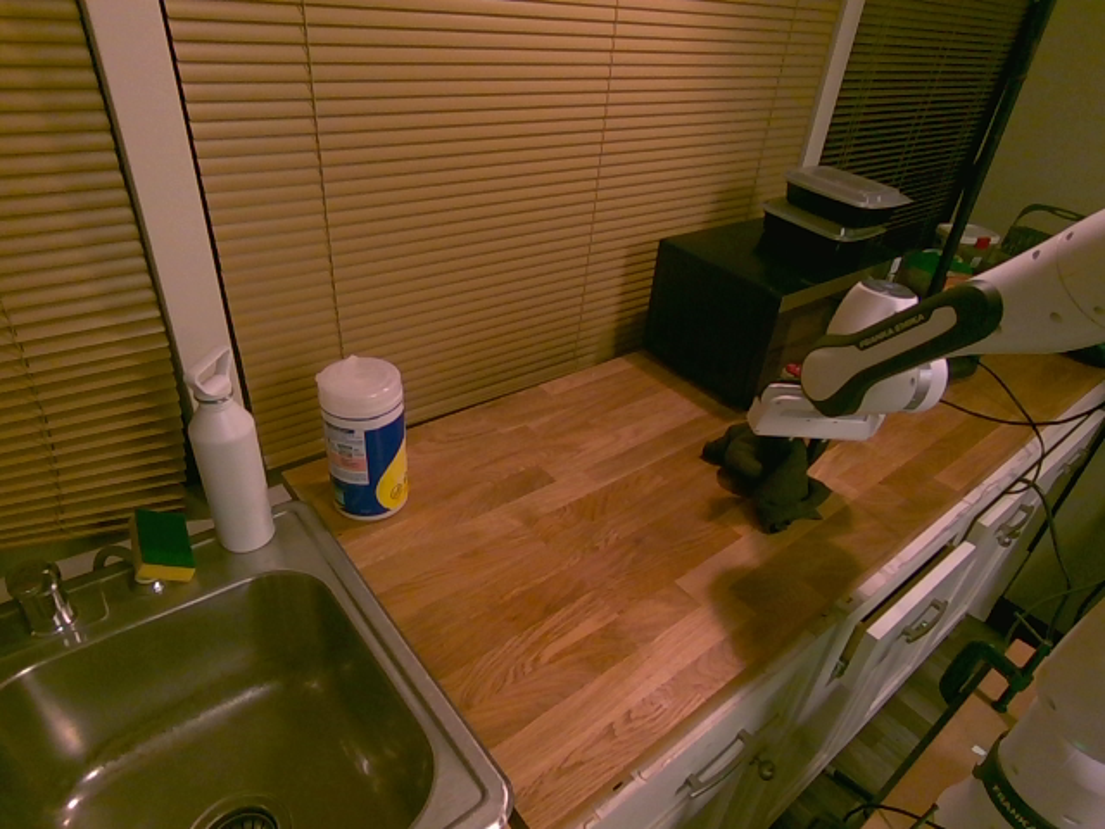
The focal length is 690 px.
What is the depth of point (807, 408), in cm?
97.6
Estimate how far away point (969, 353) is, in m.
0.68
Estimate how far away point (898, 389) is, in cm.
80.4
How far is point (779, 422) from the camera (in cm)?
98.8
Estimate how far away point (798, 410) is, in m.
0.98
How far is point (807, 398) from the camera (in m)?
0.84
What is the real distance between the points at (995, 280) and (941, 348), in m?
0.08
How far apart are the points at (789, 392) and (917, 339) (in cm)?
27.1
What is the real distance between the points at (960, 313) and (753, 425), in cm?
36.8
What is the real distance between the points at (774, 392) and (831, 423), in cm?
10.9
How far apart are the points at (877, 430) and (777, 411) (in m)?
0.17
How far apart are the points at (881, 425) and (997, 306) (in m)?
0.39
